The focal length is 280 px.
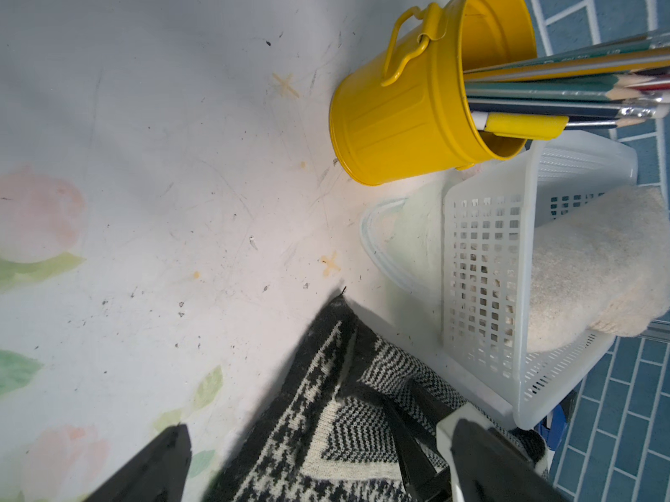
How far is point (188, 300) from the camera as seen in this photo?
0.188 metres

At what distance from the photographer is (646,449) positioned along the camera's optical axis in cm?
62.6

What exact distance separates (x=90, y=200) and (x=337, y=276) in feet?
0.601

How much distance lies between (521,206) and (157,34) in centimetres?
28.5

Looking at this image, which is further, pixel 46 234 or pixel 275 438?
pixel 275 438

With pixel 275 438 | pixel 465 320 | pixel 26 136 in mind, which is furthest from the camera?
pixel 465 320

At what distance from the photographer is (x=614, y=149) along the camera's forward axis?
0.377m

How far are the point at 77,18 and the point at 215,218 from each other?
0.119 m

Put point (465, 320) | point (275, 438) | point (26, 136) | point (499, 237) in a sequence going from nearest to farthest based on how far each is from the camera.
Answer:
point (26, 136), point (275, 438), point (499, 237), point (465, 320)

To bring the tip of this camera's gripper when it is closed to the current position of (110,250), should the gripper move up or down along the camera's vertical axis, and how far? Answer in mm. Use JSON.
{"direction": "up", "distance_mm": 55}

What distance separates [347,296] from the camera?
270mm

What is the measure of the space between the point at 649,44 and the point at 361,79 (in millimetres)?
152

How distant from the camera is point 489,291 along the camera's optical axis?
28.0 centimetres

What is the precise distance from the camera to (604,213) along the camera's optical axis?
39.5 cm

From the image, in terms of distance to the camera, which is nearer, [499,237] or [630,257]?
[499,237]

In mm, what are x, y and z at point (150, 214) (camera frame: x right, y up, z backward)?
(-116, 21, -173)

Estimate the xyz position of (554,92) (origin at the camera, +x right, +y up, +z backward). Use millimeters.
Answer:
(124, 84, -171)

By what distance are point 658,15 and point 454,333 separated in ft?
1.136

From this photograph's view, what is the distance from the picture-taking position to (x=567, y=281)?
1.070ft

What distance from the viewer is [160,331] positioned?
0.179 metres

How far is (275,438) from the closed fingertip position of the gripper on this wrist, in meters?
0.172

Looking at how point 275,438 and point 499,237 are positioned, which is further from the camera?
point 499,237

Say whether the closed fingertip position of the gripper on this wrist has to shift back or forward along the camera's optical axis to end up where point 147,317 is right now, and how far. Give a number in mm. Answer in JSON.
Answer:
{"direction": "forward", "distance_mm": 82}

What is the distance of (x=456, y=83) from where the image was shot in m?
0.160

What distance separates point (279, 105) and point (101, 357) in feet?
0.656

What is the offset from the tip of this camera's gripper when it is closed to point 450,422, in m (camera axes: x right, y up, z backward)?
(0.083, -0.054, -0.097)

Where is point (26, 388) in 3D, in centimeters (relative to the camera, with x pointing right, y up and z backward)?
(-16.9, -7.0, -14.3)
